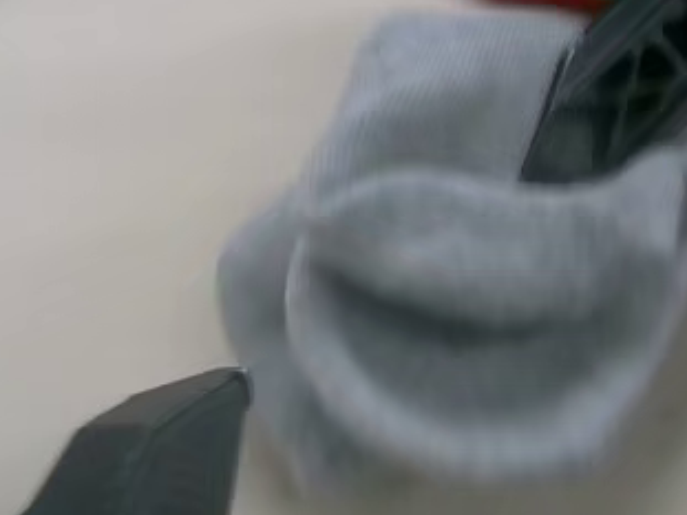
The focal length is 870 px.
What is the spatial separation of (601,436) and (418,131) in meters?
0.059

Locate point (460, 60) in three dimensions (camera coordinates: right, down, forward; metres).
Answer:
(0.021, -0.034, 0.155)

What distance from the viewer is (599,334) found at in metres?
0.140

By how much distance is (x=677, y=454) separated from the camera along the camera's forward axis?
0.638 feet

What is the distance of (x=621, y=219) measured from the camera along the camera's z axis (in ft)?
0.451

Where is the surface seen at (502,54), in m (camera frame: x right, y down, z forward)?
(0.029, -0.037, 0.157)

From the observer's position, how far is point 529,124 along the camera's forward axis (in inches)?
6.06

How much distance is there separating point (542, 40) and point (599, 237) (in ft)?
0.149

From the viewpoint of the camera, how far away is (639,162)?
0.152 metres

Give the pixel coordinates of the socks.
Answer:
[464, 301]

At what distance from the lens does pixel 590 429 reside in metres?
0.135

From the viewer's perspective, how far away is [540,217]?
5.35 inches

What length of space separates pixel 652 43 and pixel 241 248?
9.7 centimetres

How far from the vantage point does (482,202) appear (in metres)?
0.137
